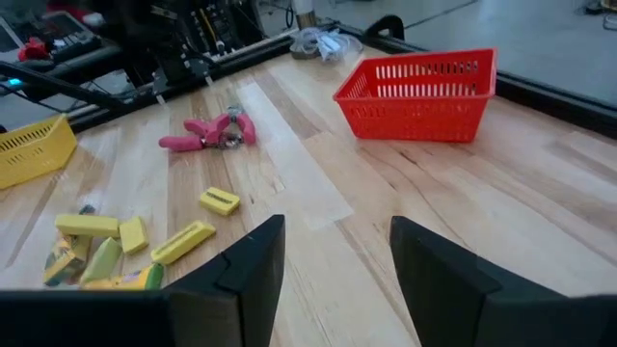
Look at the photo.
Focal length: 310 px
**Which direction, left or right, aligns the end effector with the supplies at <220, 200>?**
It's left for the supplies at <220, 200>.

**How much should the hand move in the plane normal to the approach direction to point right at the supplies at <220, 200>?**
It's 4.0in to the left and 3.3in down in the gripper's frame.

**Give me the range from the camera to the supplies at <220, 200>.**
12.7in from the camera.

